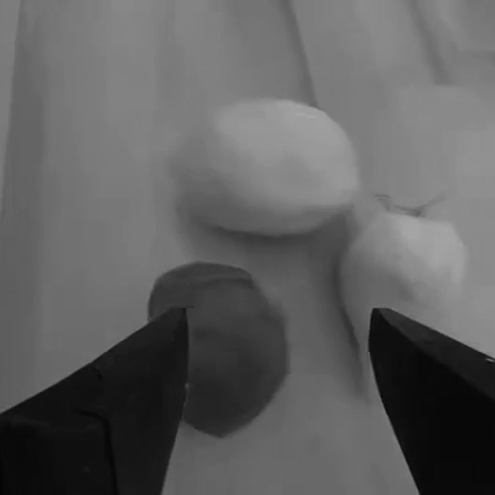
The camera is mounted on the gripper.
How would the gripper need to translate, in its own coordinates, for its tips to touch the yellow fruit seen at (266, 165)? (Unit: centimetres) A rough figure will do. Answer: About 0 centimetres left, 3 centimetres up and 5 centimetres forward.
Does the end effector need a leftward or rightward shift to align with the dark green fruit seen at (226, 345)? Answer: Looks like left.
